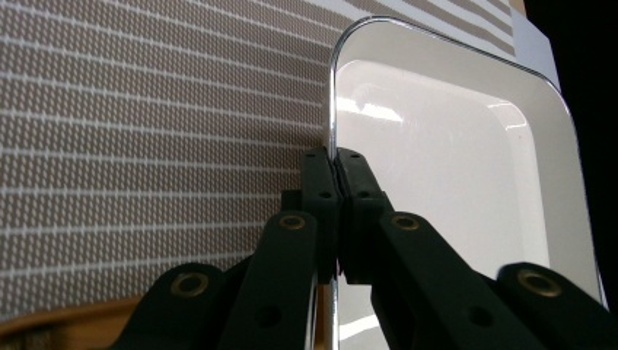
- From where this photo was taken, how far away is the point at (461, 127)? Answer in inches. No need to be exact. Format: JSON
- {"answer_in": 7}
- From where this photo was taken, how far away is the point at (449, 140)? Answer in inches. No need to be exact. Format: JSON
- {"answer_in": 7}
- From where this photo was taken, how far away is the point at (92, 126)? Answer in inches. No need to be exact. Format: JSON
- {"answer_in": 4}
